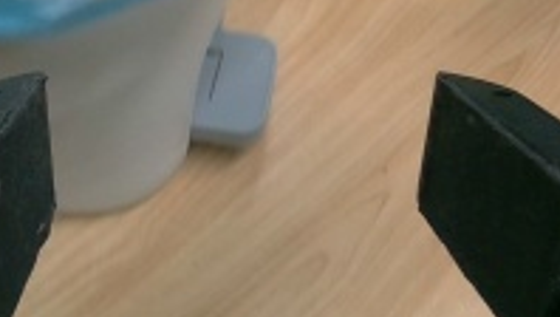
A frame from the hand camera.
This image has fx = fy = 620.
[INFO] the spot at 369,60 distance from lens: 36.6 cm
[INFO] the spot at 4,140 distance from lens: 8.4 cm
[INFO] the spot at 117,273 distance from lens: 26.0 cm
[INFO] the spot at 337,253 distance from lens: 28.3 cm
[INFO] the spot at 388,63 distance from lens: 36.7 cm
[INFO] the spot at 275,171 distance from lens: 30.6 cm
